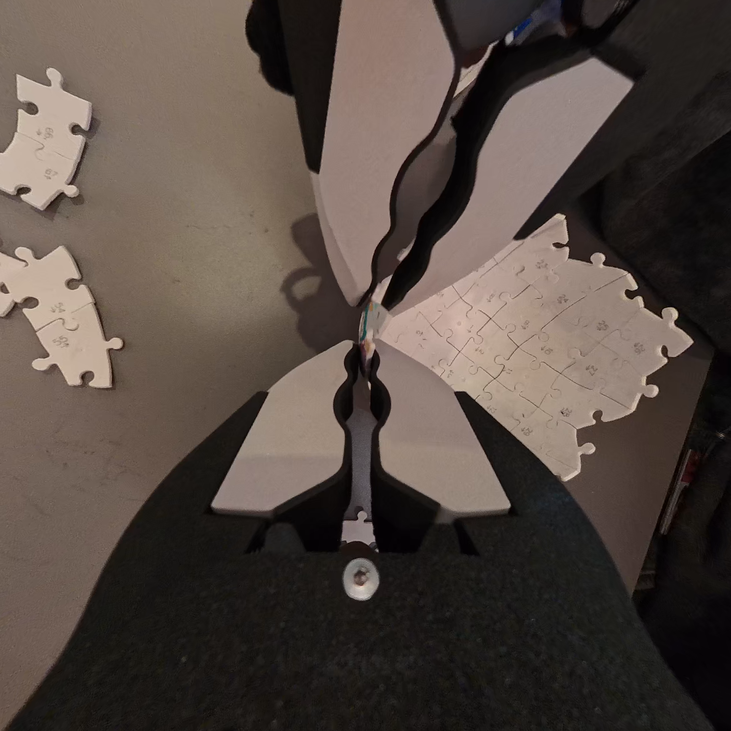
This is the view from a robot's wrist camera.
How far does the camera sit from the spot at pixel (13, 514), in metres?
0.137 m
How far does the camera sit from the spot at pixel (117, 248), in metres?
0.154 m
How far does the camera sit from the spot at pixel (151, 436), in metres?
0.155 m
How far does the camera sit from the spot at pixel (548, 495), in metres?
0.066 m
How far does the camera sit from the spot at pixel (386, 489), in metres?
0.069 m
